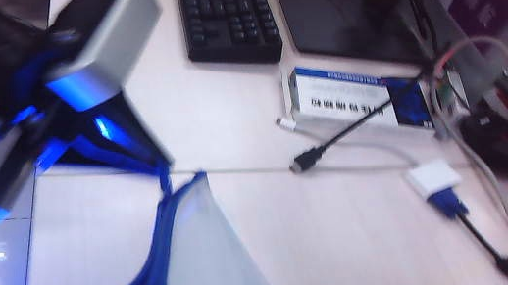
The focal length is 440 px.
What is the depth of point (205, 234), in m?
0.464
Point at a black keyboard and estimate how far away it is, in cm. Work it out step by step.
Pixel: (229, 26)
Opposite edges: (181, 13), (271, 13)
Span in the image = 271 - 181 = 90 px
True span ~ 13.3 cm
Distance = focal length * true span / span in the image = 440 * 13.3 / 90 = 65.0 cm
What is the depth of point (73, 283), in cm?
41.9
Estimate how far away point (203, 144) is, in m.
0.546
